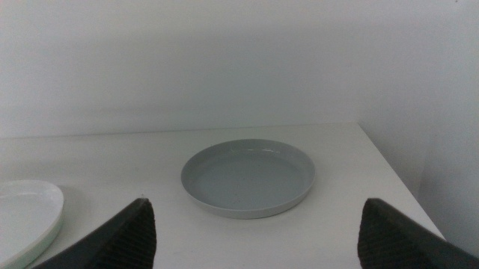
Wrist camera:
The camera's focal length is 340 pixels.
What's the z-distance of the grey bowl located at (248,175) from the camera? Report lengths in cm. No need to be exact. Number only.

49

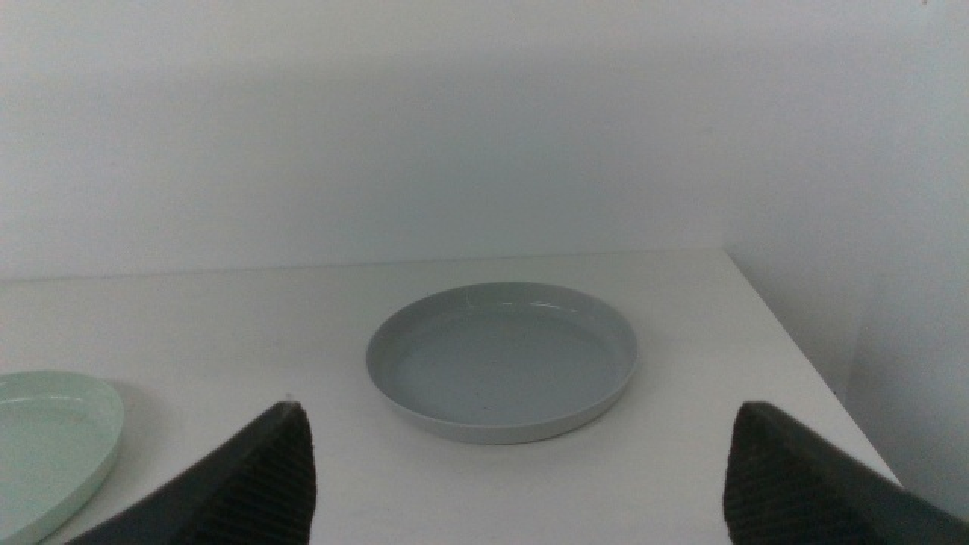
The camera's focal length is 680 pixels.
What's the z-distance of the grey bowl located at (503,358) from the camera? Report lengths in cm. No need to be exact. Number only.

49

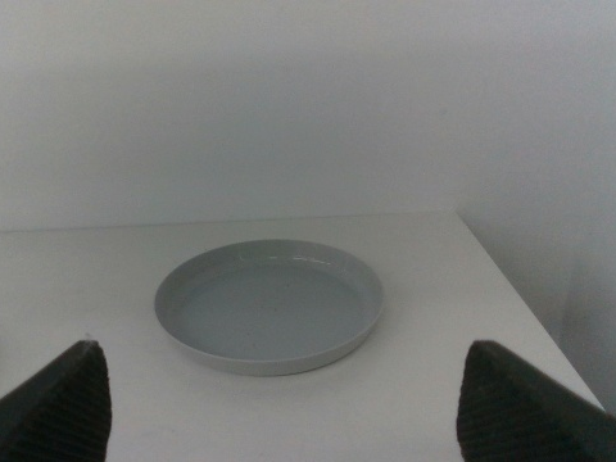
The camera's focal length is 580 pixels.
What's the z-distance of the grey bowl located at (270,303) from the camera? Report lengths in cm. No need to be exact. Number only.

49

